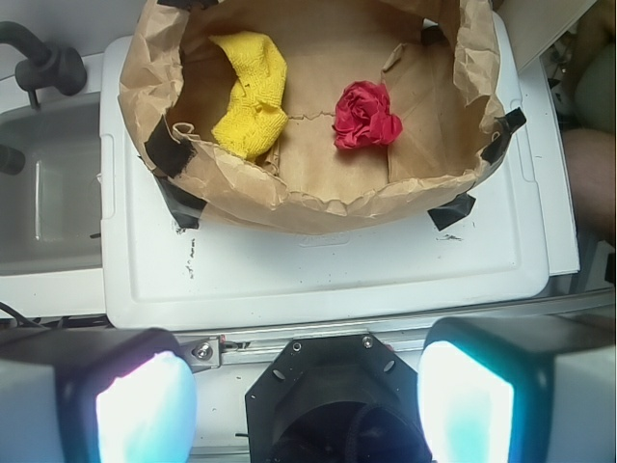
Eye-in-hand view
Point (x=55, y=76) — depth? 30.1 cm
Could you check if point (x=350, y=358) is closer to the camera than 60 cm? Yes
Depth reading at point (x=217, y=229)? 29.5 cm
What is the distance between the camera and the lid at (x=318, y=280)? 28.8 cm
The lid at (x=318, y=280) is how far from point (x=59, y=228)? 27.8 cm
Tell me whether point (x=59, y=228) is closer to the camera than point (x=446, y=213). No
